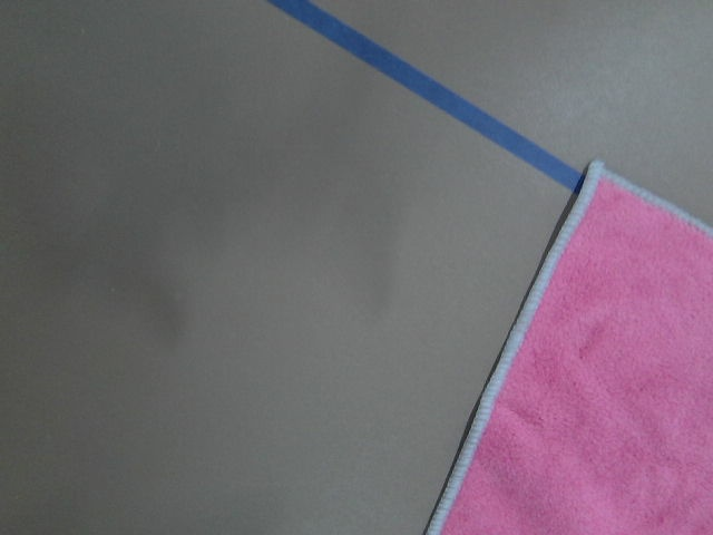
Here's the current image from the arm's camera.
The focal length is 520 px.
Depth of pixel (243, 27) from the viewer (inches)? 8.8
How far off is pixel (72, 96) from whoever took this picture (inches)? 8.4
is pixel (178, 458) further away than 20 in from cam No.
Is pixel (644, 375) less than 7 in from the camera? No.
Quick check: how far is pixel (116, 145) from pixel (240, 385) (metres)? 0.116
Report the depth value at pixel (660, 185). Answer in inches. 10.3
